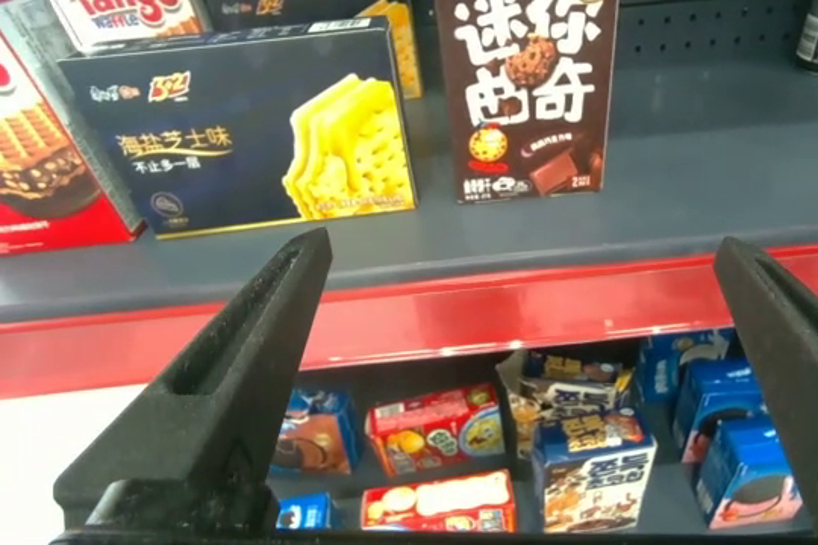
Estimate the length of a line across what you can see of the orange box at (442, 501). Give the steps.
Actual size ~ 15.2 cm
Endpoints: (362, 501), (512, 501)
Size in the image = 512 - 362 = 150 px
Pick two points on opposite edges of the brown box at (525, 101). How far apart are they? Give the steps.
Actual size ~ 8.7 cm
Endpoints: (449, 101), (609, 101)
Size in the image = 609 - 449 = 160 px
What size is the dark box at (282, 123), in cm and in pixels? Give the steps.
Actual size ~ 16.0 cm
Endpoints: (105, 145), (399, 110)
Size in the image = sqrt((399 - 105)**2 + (145 - 110)**2) = 296 px
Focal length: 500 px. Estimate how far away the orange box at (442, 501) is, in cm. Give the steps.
Distance from the camera = focal length * actual size / size in the image = 500 * 15.2 / 150 = 50.7 cm
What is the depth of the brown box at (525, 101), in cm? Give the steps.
Distance from the camera = focal length * actual size / size in the image = 500 * 8.7 / 160 = 27.2 cm
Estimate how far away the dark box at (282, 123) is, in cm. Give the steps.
Distance from the camera = focal length * actual size / size in the image = 500 * 16.0 / 296 = 27.0 cm
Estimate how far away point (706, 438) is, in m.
0.558
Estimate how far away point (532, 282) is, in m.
0.259
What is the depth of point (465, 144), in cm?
27.8
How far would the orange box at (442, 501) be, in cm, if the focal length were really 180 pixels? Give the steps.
Distance from the camera = focal length * actual size / size in the image = 180 * 15.2 / 150 = 18.2 cm
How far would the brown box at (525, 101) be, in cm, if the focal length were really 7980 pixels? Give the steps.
Distance from the camera = focal length * actual size / size in the image = 7980 * 8.7 / 160 = 433.9 cm
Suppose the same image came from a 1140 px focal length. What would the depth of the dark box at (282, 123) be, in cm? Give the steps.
Distance from the camera = focal length * actual size / size in the image = 1140 * 16.0 / 296 = 61.6 cm
